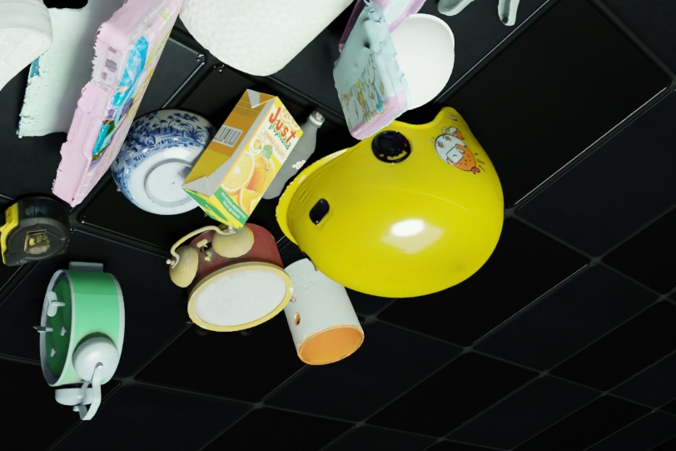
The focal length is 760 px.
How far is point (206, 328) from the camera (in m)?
0.915
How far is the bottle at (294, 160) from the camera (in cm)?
77.8
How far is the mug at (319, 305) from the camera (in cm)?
94.2
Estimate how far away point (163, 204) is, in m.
0.774
